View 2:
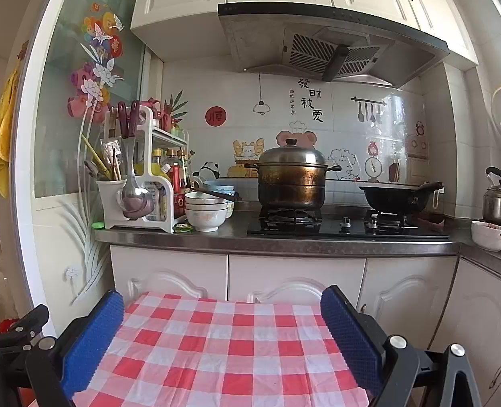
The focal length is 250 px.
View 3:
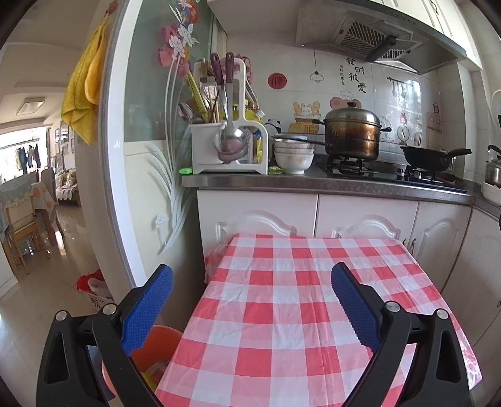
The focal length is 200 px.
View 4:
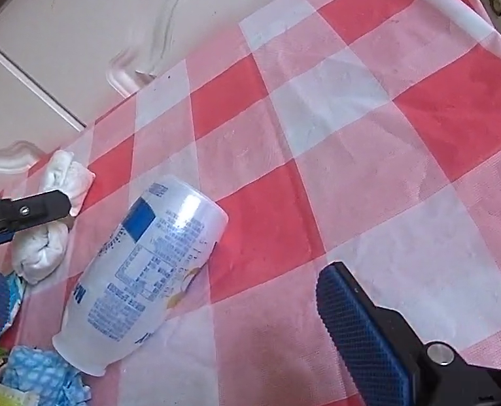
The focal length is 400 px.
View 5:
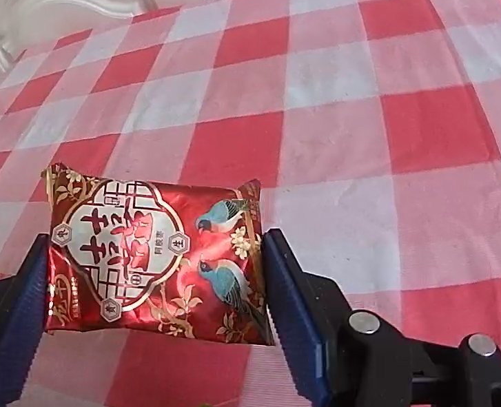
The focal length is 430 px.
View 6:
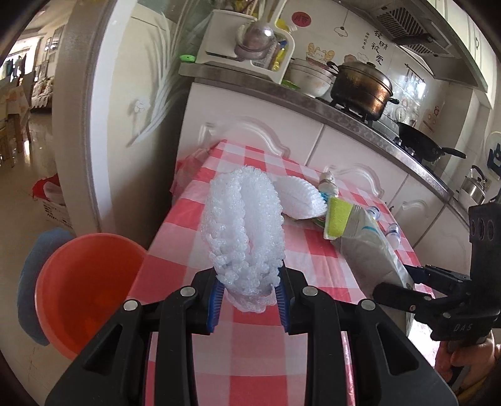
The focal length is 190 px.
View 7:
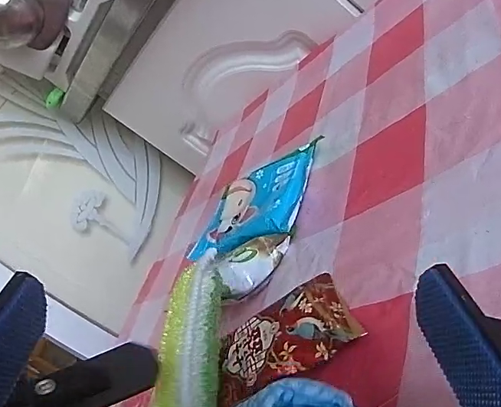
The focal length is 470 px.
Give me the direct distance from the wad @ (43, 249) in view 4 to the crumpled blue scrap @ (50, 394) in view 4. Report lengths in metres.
0.109 m
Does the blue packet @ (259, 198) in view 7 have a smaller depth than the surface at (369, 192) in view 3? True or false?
true
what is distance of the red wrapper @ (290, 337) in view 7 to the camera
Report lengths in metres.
0.200 m
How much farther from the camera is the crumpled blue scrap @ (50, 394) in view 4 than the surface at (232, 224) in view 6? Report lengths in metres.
0.057 m
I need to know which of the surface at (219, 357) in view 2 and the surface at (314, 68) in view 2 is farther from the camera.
the surface at (314, 68) in view 2
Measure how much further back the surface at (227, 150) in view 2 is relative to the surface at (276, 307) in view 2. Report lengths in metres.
0.514 m
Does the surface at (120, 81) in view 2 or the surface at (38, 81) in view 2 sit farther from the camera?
the surface at (120, 81) in view 2
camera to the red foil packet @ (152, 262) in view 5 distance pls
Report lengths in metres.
0.110 m
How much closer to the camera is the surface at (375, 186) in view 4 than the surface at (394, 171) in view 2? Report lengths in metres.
0.964 m
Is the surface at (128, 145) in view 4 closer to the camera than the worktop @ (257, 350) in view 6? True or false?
false
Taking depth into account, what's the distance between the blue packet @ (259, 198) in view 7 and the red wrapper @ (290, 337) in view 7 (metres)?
0.133 m
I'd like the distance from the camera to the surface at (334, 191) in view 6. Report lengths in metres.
0.409 m
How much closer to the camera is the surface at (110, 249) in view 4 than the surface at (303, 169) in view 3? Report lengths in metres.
0.460 m
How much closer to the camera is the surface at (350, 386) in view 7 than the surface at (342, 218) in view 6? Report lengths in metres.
0.116 m
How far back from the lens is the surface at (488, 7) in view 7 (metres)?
0.225 m
